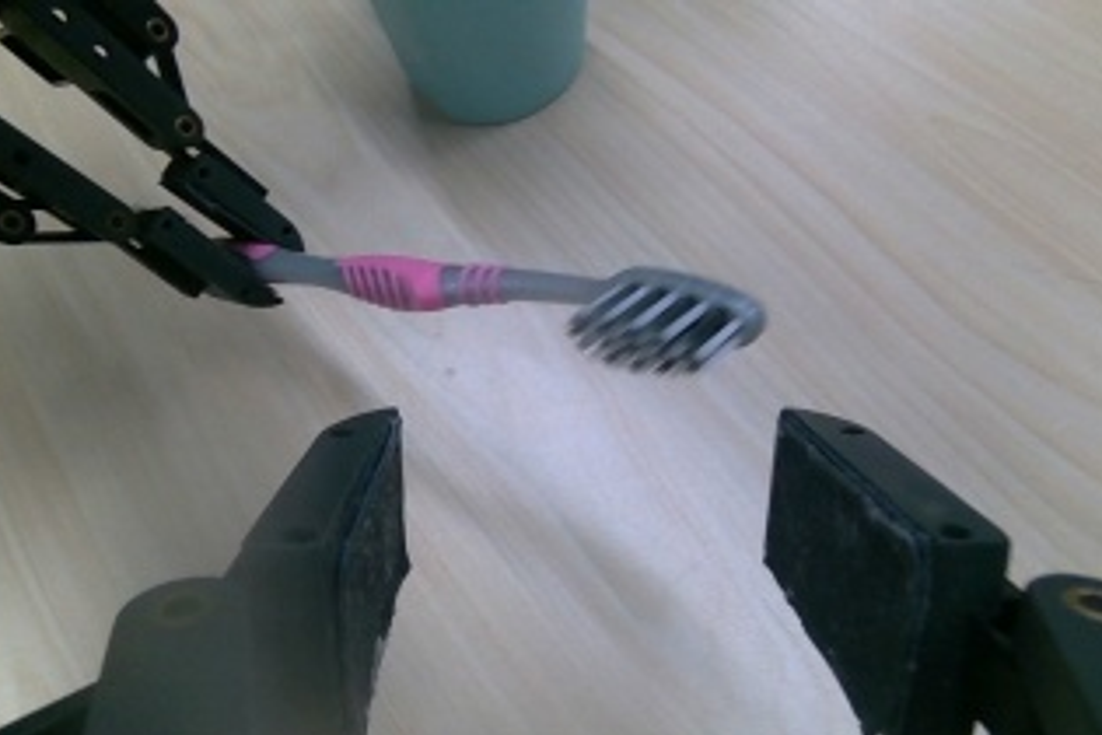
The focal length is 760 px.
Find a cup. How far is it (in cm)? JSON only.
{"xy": [488, 50], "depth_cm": 25.5}
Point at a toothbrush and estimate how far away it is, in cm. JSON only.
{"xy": [662, 320], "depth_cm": 12.1}
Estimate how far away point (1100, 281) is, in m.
0.230
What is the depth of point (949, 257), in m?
0.240
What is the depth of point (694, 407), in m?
0.234
